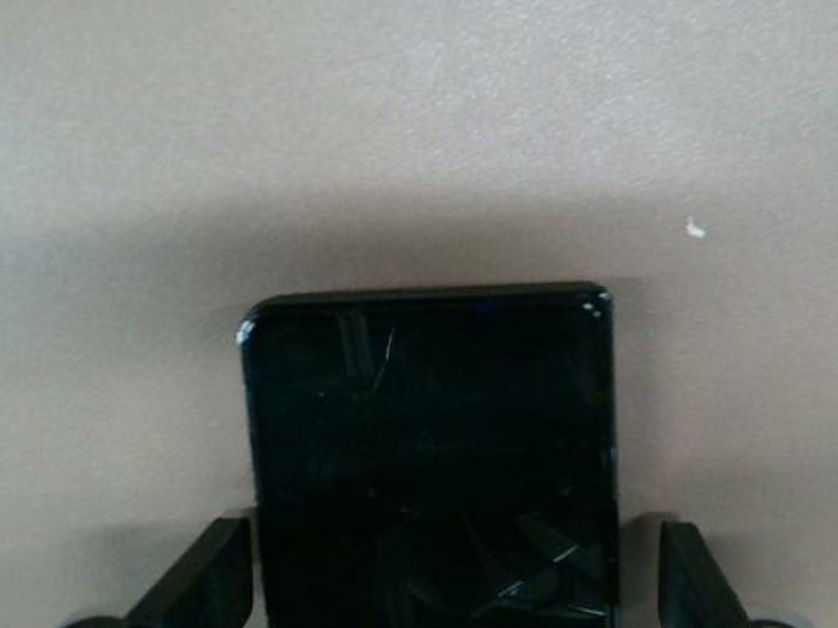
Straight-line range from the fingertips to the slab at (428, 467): 40 millimetres.
